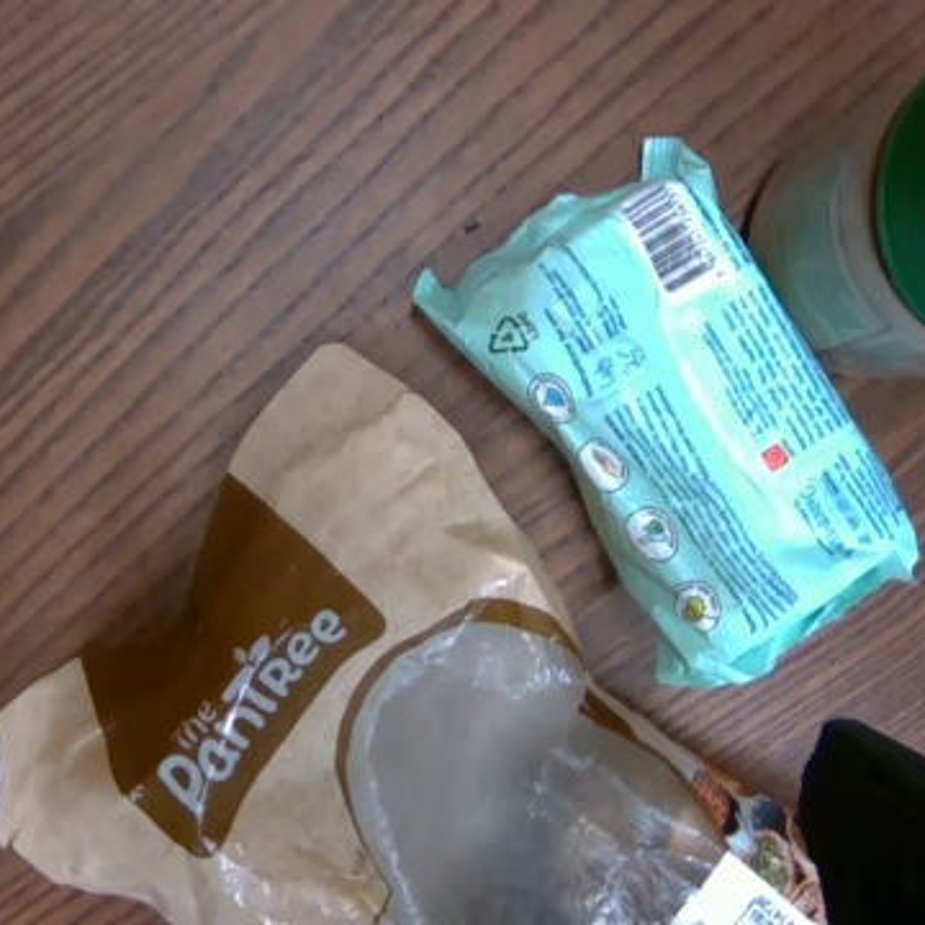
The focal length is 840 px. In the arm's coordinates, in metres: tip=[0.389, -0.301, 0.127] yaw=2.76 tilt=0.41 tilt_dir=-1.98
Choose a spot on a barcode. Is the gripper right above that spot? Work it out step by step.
Barcode: at (666, 219)
Where the gripper would land: (375, 591)
Error right in the image: about 0.069 m
Error up in the image: about 0.089 m
Image right, in the arm's axes = (cos(yaw), sin(yaw)) = (cos(2.76), sin(2.76)) = (-0.928, 0.372)
Image up, in the arm's axes = (-sin(yaw), cos(yaw)) = (-0.372, -0.928)
Move = error right * image right + error up * image up = 0.069 * (-0.928, 0.372) + 0.089 * (-0.372, -0.928) = (-0.097, -0.057) m
Target = tip + move = (0.389, -0.301) + (-0.097, -0.057) = (0.292, -0.358) m
Distance to move = sqrt((-0.097)^2 + (-0.057)^2) = 0.113 m
Lined up (within 0.02 m)? 0.113 >= 0.02, so no
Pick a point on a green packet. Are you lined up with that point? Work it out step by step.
Green packet: at (615, 317)
Where the gripper would land: (375, 591)
Error right in the image: about 0.056 m
Error up in the image: about 0.064 m
Image right, in the arm's axes = (cos(yaw), sin(yaw)) = (cos(2.76), sin(2.76)) = (-0.928, 0.372)
Image up, in the arm's axes = (-sin(yaw), cos(yaw)) = (-0.372, -0.928)
Move = error right * image right + error up * image up = 0.056 * (-0.928, 0.372) + 0.064 * (-0.372, -0.928) = (-0.076, -0.039) m
Target = tip + move = (0.389, -0.301) + (-0.076, -0.039) = (0.313, -0.340) m
Distance to move = sqrt((-0.076)^2 + (-0.039)^2) = 0.085 m
Lined up (within 0.02 m)? 0.085 >= 0.02, so no
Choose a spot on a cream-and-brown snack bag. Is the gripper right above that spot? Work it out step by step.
Cream-and-brown snack bag: at (358, 756)
Where the gripper would land: (375, 591)
Error right in the image: about -0.004 m
Error up in the image: about -0.045 m
Image right, in the arm's axes = (cos(yaw), sin(yaw)) = (cos(2.76), sin(2.76)) = (-0.928, 0.372)
Image up, in the arm's axes = (-sin(yaw), cos(yaw)) = (-0.372, -0.928)
Move = error right * image right + error up * image up = -0.004 * (-0.928, 0.372) + (-0.045) * (-0.372, -0.928) = (0.020, 0.040) m
Target = tip + move = (0.389, -0.301) + (0.020, 0.040) = (0.409, -0.261) m
Distance to move = sqrt(0.020^2 + 0.040^2) = 0.045 m
Lined up (within 0.02 m)? 0.045 >= 0.02, so no
